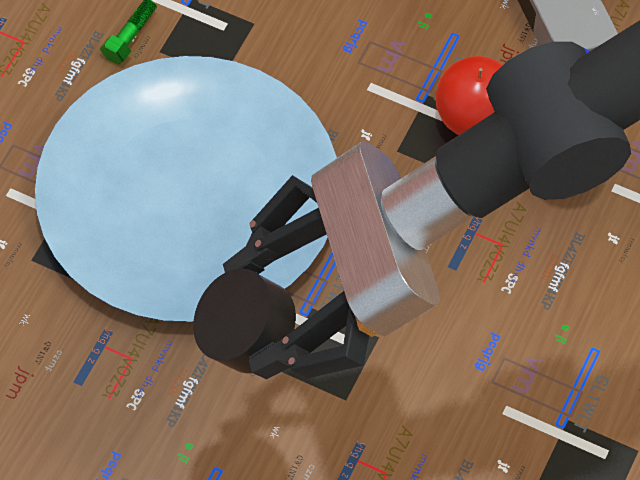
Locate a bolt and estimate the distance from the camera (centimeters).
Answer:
(127,33), 172.2 centimeters

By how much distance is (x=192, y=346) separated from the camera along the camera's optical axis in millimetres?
1618

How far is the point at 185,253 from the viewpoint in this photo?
5.405 ft

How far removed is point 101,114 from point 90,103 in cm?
1.1

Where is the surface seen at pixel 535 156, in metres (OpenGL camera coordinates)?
(0.121, 0.047, -1.306)

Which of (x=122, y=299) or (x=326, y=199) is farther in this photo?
(x=122, y=299)

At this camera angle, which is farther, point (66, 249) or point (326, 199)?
point (66, 249)

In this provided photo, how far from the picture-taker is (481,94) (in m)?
1.653

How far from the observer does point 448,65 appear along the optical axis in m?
1.728

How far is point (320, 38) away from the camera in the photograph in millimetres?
1738

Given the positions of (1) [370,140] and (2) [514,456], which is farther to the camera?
(1) [370,140]

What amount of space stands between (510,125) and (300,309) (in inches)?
13.75

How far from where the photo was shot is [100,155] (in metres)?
1.681

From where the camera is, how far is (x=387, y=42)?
1.737 m

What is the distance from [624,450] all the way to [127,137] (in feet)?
1.388

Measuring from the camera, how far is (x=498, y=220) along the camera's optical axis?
5.467ft

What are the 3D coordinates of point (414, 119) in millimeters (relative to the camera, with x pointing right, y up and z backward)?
(69, 88, -1706)

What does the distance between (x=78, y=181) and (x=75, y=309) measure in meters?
0.098
